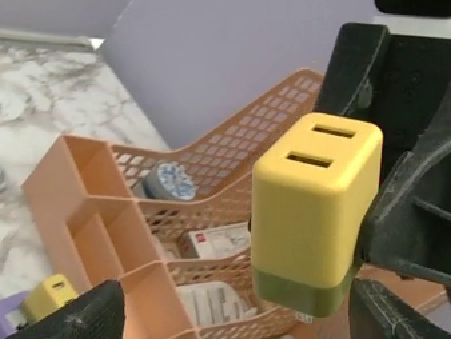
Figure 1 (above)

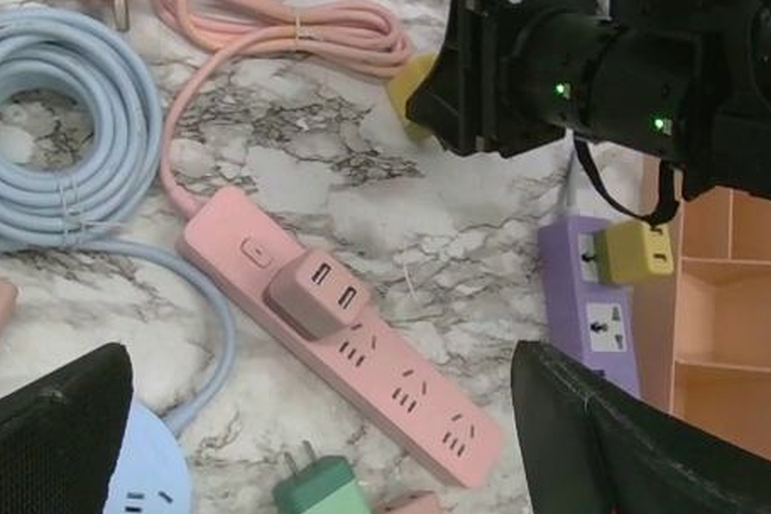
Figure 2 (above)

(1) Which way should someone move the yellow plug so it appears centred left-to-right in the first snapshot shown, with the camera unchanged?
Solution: left
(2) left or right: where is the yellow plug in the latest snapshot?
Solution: right
